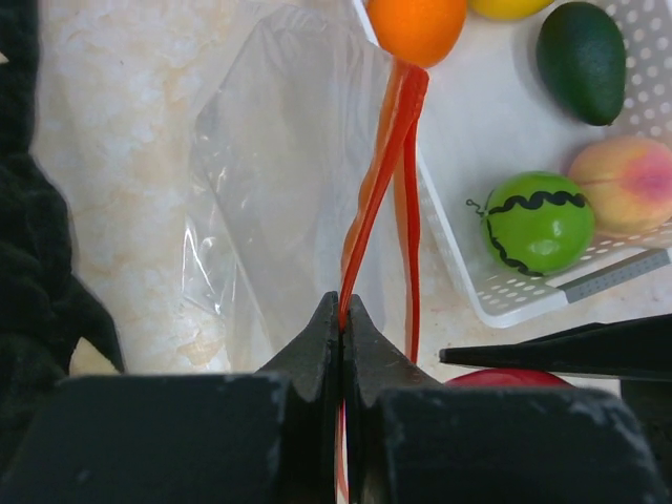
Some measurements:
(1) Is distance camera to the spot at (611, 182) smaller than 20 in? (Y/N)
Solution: Y
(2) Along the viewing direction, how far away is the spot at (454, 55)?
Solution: 14.3 in
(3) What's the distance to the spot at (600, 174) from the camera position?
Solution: 12.3 in
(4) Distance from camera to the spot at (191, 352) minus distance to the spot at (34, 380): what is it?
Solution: 2.5 in
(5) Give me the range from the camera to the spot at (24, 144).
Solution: 14.0 in
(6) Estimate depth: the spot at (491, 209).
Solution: 12.4 in
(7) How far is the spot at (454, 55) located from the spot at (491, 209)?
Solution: 6.0 in
